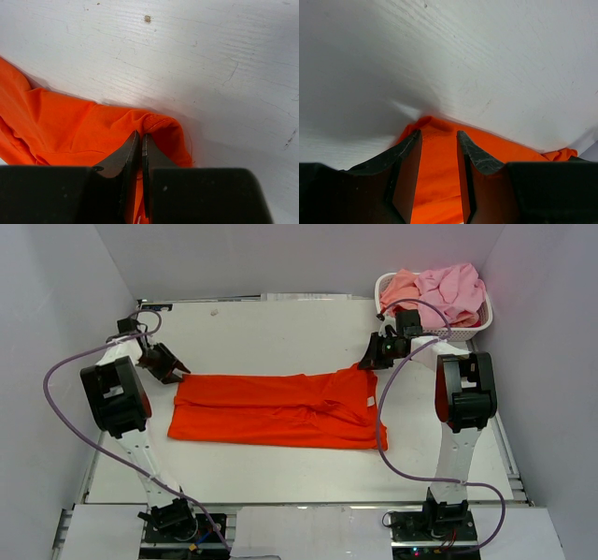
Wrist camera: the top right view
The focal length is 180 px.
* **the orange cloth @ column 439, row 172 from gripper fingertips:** 86 mm
